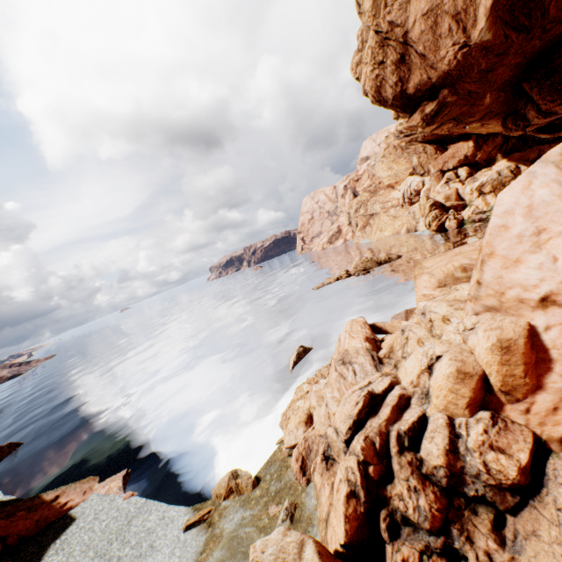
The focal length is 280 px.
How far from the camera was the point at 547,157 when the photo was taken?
7.16m

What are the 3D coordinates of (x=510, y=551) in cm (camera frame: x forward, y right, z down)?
(724, 592, 698)

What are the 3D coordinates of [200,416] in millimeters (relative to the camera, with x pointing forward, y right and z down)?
(23859, -6822, 11520)

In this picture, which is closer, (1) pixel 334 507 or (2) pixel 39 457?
(1) pixel 334 507

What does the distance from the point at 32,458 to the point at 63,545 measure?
21.1 metres

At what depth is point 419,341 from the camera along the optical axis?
10648 mm

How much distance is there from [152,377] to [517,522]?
41.3 meters

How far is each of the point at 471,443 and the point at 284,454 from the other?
34.7 ft

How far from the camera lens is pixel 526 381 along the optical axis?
7.59m

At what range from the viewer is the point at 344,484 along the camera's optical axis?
881 centimetres

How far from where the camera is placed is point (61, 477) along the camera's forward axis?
2300 cm

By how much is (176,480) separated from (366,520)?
44.9ft

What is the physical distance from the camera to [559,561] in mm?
6363

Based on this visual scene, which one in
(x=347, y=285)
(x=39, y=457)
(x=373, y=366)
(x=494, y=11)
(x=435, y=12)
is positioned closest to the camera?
(x=373, y=366)

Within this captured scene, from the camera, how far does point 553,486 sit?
7031 millimetres

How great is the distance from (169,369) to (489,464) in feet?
131

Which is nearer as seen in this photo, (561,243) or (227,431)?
(561,243)

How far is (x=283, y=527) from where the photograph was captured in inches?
324

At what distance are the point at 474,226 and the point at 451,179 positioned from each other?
16.0 m

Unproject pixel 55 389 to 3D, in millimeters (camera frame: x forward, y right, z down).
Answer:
(57281, -45915, 22107)

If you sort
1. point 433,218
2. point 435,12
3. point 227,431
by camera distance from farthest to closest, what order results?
point 433,218 → point 435,12 → point 227,431

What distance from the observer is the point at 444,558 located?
7645mm

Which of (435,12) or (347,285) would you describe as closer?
(435,12)
